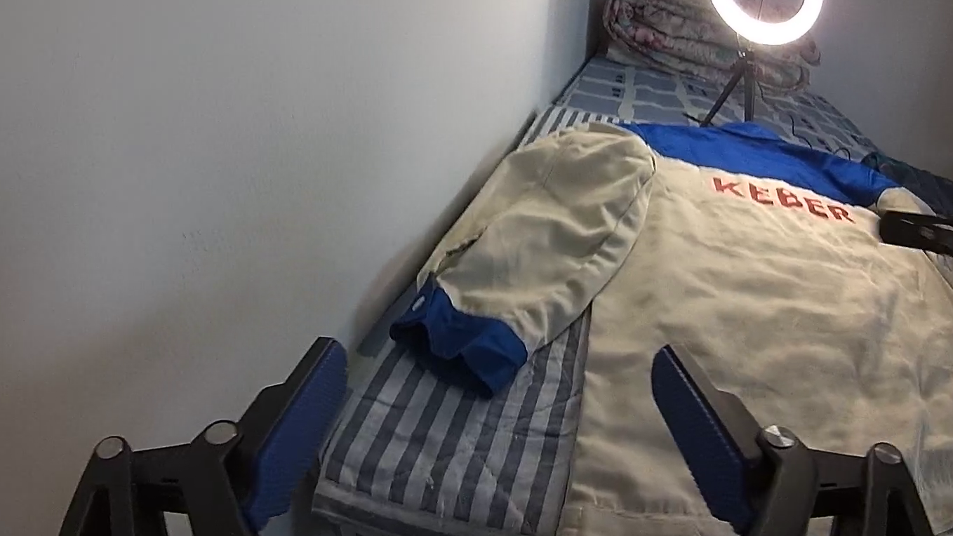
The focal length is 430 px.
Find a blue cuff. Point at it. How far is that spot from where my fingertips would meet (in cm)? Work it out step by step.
Where the fingertips would meet: at (494, 343), depth ≈ 13.1 cm
Blue cuff: at (479, 354), depth ≈ 30.9 cm
Forward = object depth − fingertip depth = 30.9 − 13.1 = 17.8 cm
Right of the fingertips ≈ -1.1 cm
Down from the fingertips ≈ 5.6 cm
Total distance = √(forward² + right² + down²) = √(17.8² + (-1.1)² + 5.6²) = 18.7 cm
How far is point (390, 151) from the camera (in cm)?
34.2
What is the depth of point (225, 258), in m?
0.191
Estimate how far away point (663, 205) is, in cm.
51.7
